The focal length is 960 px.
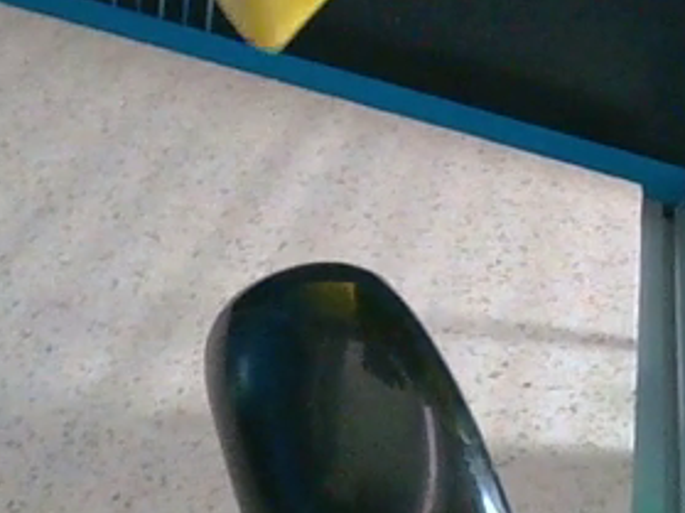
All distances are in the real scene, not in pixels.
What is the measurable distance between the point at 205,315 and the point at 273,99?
224 mm

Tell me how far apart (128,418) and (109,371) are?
0.028 meters

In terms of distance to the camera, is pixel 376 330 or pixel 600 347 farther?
pixel 600 347

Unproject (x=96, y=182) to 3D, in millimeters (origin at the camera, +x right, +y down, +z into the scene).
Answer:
(-129, -39, 518)

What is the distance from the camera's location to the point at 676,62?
0.626 m

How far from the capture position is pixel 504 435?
41.0 cm

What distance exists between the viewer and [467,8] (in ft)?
2.129

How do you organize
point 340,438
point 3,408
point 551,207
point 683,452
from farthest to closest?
point 551,207, point 683,452, point 3,408, point 340,438

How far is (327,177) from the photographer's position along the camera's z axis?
56.0cm

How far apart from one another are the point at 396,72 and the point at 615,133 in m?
0.161

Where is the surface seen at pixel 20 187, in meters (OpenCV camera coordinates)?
(-0.164, -0.035, 0.503)

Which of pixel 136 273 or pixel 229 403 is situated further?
pixel 136 273

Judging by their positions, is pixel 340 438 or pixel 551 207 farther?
pixel 551 207

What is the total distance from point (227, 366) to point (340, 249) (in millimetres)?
428

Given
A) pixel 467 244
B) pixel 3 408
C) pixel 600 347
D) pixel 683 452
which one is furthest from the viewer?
pixel 467 244

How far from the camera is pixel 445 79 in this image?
68.0cm

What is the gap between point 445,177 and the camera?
58.2cm

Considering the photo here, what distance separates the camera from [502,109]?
67.9 cm

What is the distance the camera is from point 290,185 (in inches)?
21.52

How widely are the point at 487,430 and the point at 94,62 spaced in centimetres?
37.0

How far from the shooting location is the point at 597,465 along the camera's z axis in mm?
403

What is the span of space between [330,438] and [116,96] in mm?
555

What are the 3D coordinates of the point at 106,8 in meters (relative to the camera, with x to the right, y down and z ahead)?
(-0.171, -0.181, 0.717)
